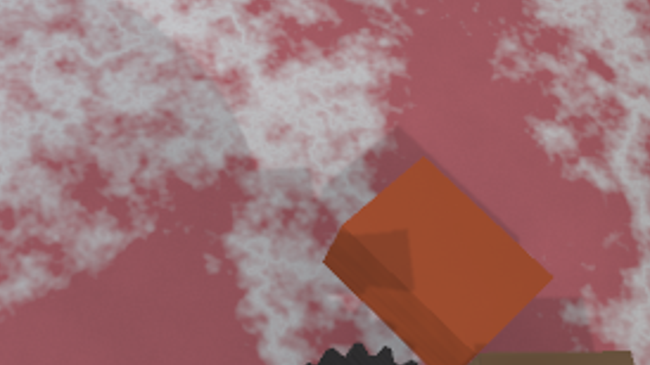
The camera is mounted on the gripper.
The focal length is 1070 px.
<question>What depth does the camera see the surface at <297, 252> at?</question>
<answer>27.5 cm</answer>
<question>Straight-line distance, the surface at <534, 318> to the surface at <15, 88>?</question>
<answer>14.8 cm</answer>
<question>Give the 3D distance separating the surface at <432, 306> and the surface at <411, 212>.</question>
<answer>2.5 cm</answer>
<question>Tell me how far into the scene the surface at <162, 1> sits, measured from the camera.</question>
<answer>30.5 cm</answer>
